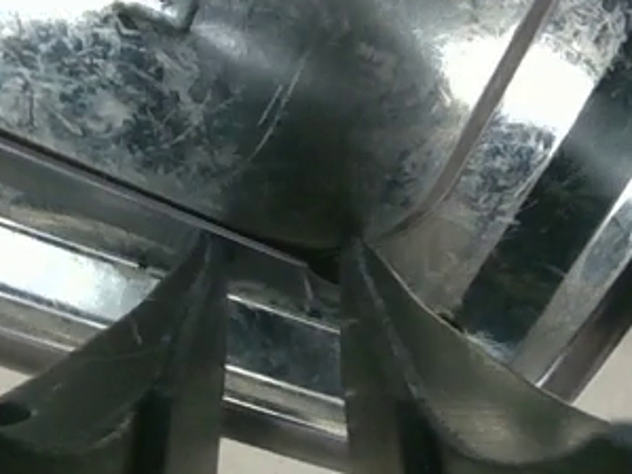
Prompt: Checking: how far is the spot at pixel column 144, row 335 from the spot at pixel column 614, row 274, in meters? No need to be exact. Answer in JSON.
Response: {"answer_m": 0.09}

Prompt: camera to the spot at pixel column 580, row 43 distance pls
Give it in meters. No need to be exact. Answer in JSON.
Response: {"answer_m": 0.12}

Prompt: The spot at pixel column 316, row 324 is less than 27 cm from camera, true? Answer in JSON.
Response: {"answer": true}

